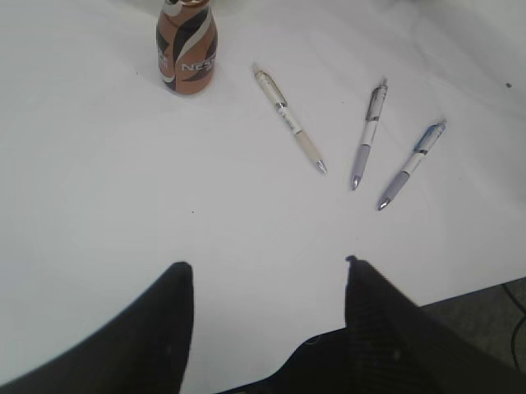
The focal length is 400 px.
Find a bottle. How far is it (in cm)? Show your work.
Pixel: (186, 30)
Edge pixels: (158, 47), (216, 47)
Apparent size = 216 - 158 = 58 px
True size ~ 5.3 cm
Depth = focal length * true size / apparent size = 400 * 5.3 / 58 = 36.6 cm
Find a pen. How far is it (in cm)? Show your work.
Pixel: (265, 81)
Edge pixels: (254, 64), (326, 172)
Apparent size = sqrt((326 - 254)**2 + (172 - 64)**2) = 130 px
True size ~ 15.0 cm
Depth = focal length * true size / apparent size = 400 * 15.0 / 130 = 46.2 cm
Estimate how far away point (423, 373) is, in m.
0.068
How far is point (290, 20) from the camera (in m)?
0.493
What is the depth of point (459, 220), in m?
0.473
